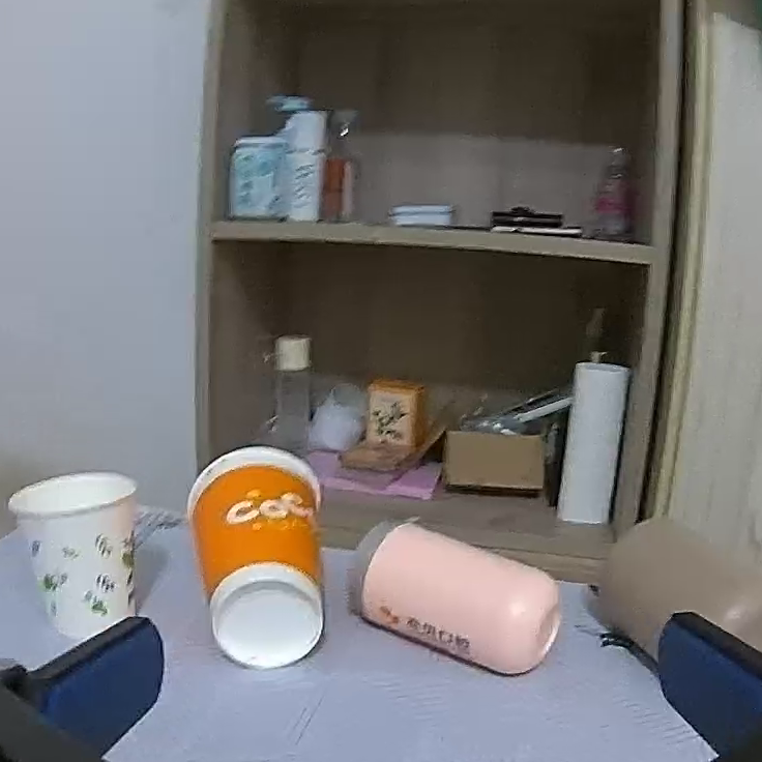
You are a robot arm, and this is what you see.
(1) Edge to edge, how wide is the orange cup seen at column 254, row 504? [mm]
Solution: 71
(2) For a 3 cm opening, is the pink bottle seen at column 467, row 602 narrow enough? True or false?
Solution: False.
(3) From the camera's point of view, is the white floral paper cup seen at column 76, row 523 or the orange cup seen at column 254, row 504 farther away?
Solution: orange cup
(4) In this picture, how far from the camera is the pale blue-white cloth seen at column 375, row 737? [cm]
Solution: 35.4
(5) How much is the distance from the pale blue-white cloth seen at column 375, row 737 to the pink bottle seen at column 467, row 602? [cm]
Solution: 9.0
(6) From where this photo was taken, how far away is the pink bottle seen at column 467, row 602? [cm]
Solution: 40.5
